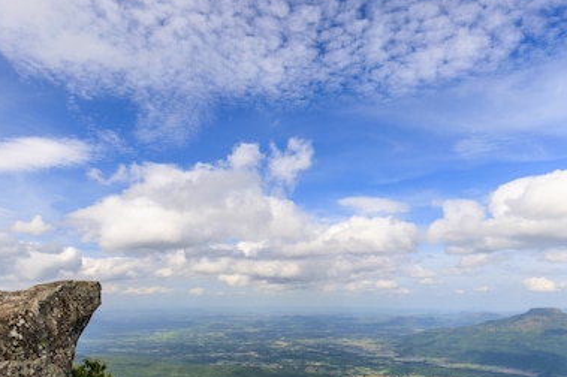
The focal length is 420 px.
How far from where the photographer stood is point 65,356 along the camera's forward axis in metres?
8.32

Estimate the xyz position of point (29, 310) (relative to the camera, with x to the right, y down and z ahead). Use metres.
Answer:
(-4.80, 2.35, 7.87)

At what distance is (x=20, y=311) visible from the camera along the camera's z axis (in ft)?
25.2

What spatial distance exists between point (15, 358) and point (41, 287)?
2010 millimetres

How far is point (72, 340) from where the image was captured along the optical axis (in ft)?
28.7

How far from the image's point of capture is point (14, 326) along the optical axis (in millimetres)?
7392

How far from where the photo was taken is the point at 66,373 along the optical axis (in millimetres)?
8235

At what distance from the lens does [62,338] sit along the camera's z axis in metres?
8.36

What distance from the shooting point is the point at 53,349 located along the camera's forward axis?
8055 millimetres

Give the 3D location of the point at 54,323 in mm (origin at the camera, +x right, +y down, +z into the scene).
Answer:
(-4567, 2753, 8276)

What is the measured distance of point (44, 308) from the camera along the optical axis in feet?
26.9

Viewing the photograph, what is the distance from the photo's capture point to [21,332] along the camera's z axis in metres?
7.49

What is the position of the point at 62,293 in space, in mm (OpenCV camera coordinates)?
(-4696, 2294, 8862)
